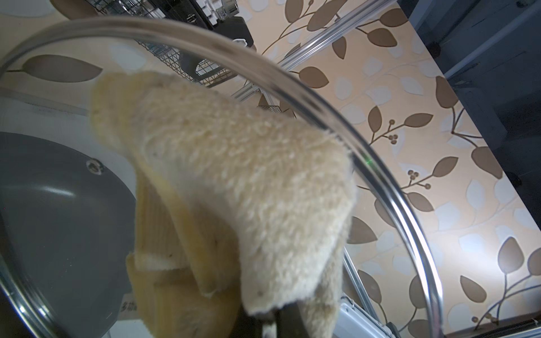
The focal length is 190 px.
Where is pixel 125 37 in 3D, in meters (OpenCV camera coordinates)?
(-0.072, -0.061, 0.094)

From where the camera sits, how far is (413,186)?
62.2cm

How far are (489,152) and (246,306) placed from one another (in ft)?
2.820

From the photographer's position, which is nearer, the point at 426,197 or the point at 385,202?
the point at 385,202

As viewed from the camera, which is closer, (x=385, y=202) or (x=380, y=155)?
(x=385, y=202)

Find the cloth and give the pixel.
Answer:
[234,190]

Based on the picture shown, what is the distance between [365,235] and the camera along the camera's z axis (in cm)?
65.5

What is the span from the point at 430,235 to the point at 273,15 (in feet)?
2.588

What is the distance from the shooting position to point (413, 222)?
3.73 inches

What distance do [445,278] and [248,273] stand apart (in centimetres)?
82.5

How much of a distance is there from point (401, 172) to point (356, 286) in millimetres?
396

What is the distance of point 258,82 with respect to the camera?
0.090 m

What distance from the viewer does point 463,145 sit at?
1.948 ft

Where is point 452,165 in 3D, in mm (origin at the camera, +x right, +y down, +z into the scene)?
(582, -6, 597)

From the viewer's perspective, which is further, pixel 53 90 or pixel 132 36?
pixel 53 90

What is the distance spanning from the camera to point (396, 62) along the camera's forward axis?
0.646 m

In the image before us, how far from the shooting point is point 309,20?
59.5 centimetres

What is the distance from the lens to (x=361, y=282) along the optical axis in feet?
2.146
